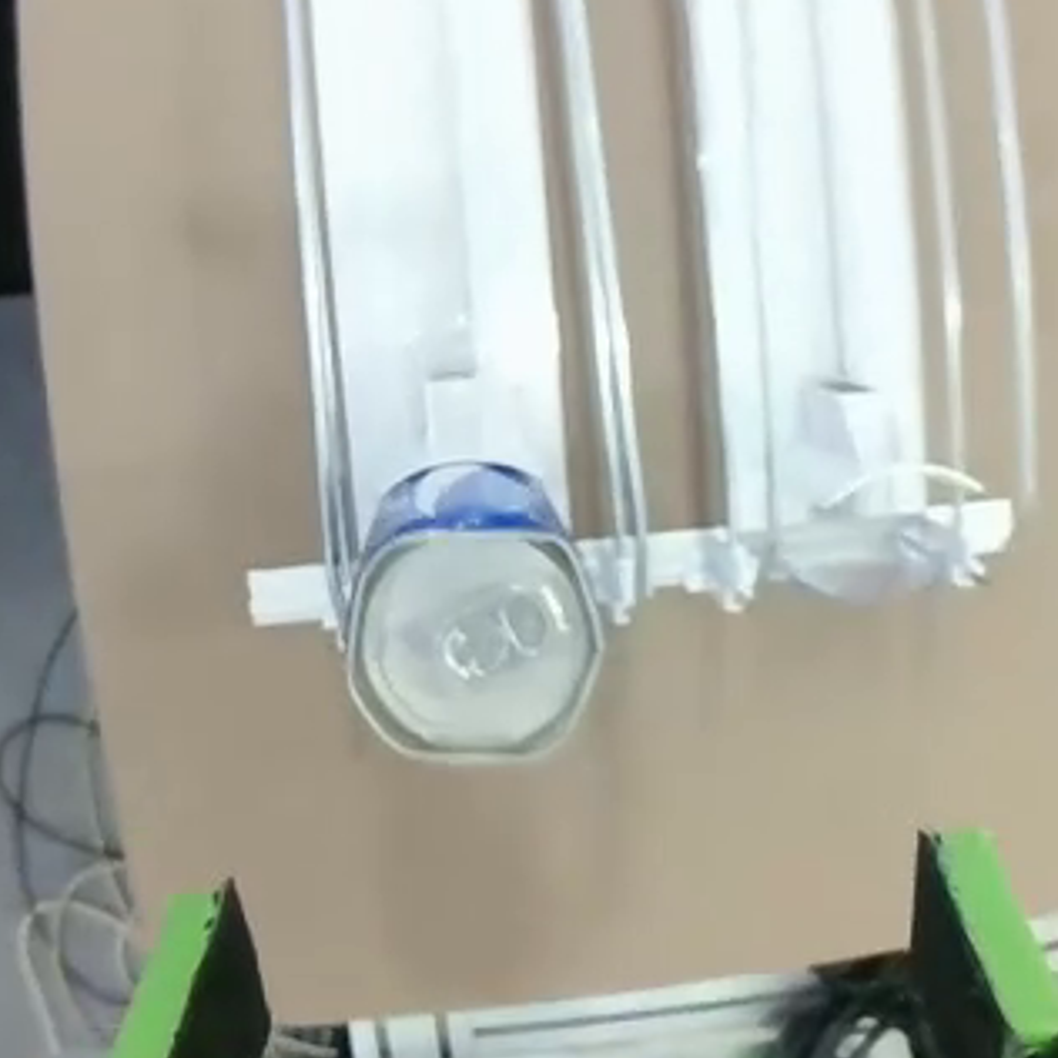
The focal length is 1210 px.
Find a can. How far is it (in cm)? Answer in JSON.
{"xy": [473, 644], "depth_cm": 23.6}
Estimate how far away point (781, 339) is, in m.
0.365
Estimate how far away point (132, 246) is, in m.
0.347
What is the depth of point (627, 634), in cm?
38.6
